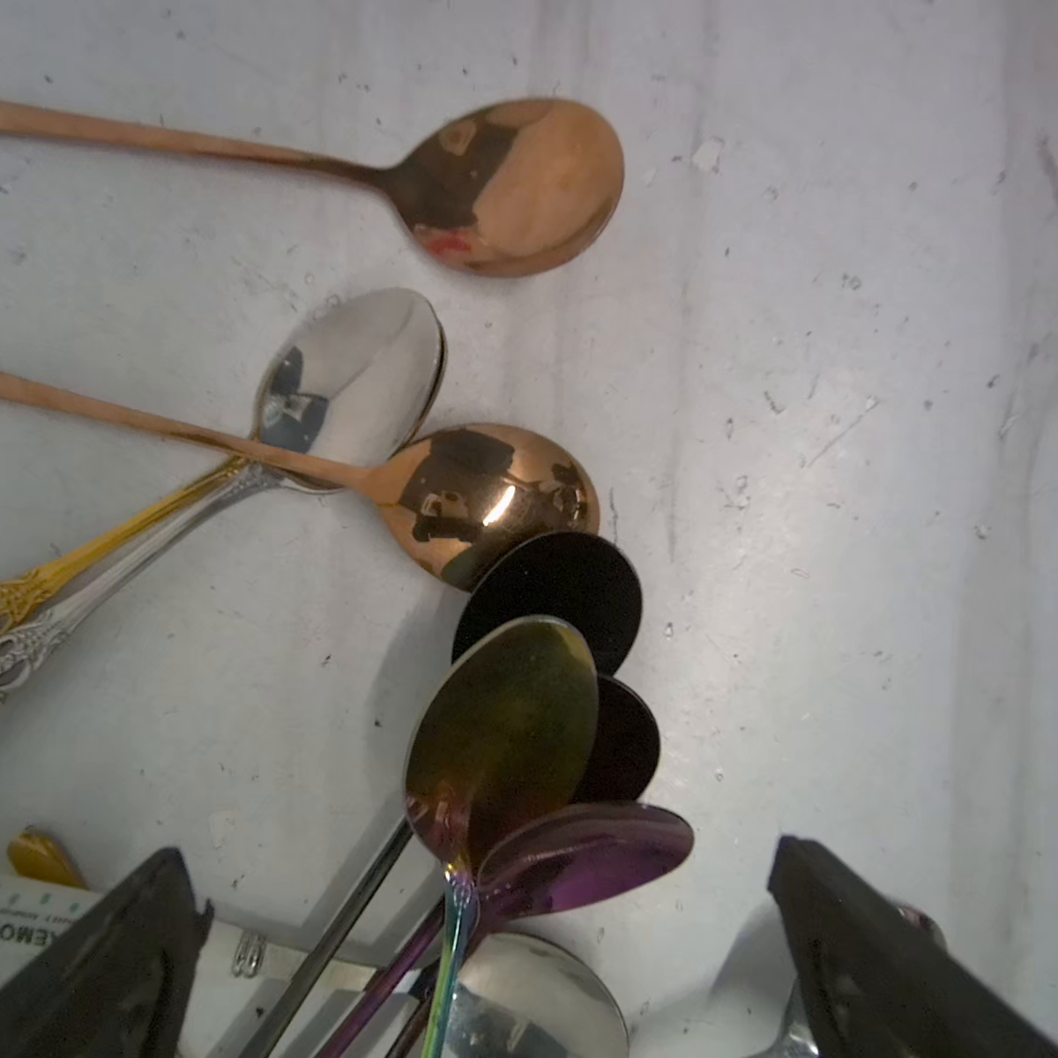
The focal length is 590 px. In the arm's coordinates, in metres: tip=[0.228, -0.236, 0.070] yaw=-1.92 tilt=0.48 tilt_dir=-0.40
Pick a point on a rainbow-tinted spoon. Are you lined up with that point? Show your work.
Rainbow-tinted spoon: pixel (502, 726)
Where the gripper would land: (465, 786)
Error right in the picture ≈ 0.008 m
Error up in the picture ≈ 0.013 m
Picture right, in the arm's axes = (cos(yaw), sin(yaw)) = (cos(-1.92), sin(-1.92)) = (-0.342, -0.940)
Picture up, in the arm's axes = (-sin(yaw), cos(yaw)) = (0.940, -0.342)
Move = error right × picture right + error up × picture up = 0.008 × (-0.342, -0.940) + 0.013 × (0.940, -0.342) = (0.009, -0.012) m
Goal = tip + move = (0.228, -0.236) + (0.009, -0.012) = (0.237, -0.248) m
Length of the move = √(0.009² + (-0.012)²) = 0.015 m
Lined up (within 0.02 m)? 0.015 < 0.02, so yes
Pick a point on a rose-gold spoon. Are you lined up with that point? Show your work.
Rose-gold spoon: pixel (189, 141)
Where the gripper would land: (465, 786)
Error right in the picture ≈ -0.065 m
Error up in the picture ≈ 0.139 m
Picture right, in the arm's axes = (cos(yaw), sin(yaw)) = (cos(-1.92), sin(-1.92)) = (-0.342, -0.940)
Picture up, in the arm's axes = (-sin(yaw), cos(yaw)) = (0.940, -0.342)
Move = error right × picture right + error up × picture up = -0.065 × (-0.342, -0.940) + 0.139 × (0.940, -0.342) = (0.153, 0.014) m
Goal = tip + move = (0.228, -0.236) + (0.153, 0.014) = (0.381, -0.222) m
Length of the move = √(0.153² + 0.014²) = 0.154 m
Lined up (within 0.02 m)? 0.154 ≥ 0.02, so no
